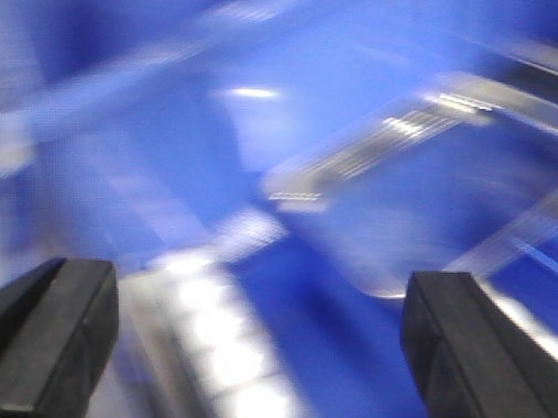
Is the point at (x=15, y=384) nearer than 21 centimetres to the camera or not? (yes/no)
Answer: yes
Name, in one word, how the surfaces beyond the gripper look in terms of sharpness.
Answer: Blurry
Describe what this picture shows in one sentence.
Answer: Two dark gripper fingers are in front of a blurry scene of blue, bin-like surfaces with pale, shiny edges and a row of whitish patches.
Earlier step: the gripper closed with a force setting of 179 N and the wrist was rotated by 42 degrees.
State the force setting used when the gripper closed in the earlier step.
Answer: The gripper closed with a force setting of 179 N.
How far from the camera would you say the spot at (x=227, y=367) is in cm?
Answer: Maybe 37.9 centimetres.
Give me the range from the camera to the spot at (x=430, y=180). In cm, please.
Answer: I'd estimate 45.7 centimetres.
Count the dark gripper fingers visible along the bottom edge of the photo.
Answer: Two
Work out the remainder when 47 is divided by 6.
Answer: The remainder is 5
what is distance between the point at (x=299, y=157) and the spot at (x=430, y=180)
In cm, please.
Answer: Just about 11.0 centimetres.
